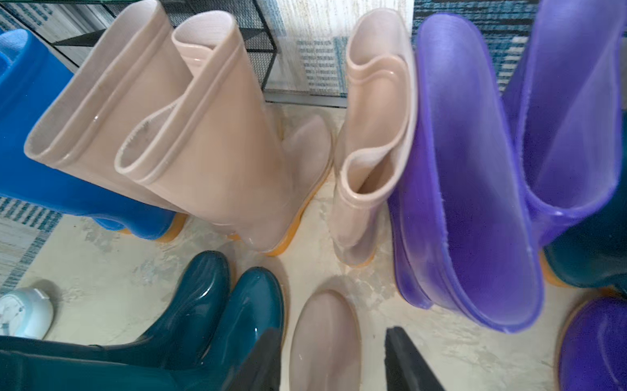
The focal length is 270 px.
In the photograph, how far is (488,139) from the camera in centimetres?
13.8

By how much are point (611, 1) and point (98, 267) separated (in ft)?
2.261

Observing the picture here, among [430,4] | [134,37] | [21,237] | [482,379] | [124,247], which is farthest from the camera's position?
[21,237]

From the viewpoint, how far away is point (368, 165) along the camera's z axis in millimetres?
156

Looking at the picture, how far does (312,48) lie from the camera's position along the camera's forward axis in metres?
0.490

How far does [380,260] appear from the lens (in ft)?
1.267

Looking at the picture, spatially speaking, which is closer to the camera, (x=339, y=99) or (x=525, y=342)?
(x=525, y=342)

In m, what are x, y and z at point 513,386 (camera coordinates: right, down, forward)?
(0.226, 0.201, 0.292)

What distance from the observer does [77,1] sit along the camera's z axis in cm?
33.8

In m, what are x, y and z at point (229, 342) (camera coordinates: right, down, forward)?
(-0.100, 0.167, 0.342)

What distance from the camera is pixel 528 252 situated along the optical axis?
0.107m

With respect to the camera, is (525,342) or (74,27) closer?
(525,342)

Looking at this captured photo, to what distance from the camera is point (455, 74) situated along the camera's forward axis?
154 millimetres

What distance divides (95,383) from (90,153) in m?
0.161

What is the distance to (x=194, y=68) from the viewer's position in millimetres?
254

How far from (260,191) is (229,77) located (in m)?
0.122

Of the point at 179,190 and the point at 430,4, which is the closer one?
the point at 179,190

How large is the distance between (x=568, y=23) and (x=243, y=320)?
0.402 m

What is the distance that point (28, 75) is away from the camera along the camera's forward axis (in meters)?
0.287

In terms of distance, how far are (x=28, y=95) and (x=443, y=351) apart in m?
0.516

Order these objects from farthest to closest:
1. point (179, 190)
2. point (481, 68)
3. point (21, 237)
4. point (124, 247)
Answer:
point (21, 237)
point (124, 247)
point (179, 190)
point (481, 68)

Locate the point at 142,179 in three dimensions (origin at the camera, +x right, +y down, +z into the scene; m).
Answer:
(-0.114, -0.010, 0.191)

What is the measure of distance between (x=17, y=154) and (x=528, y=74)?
431mm
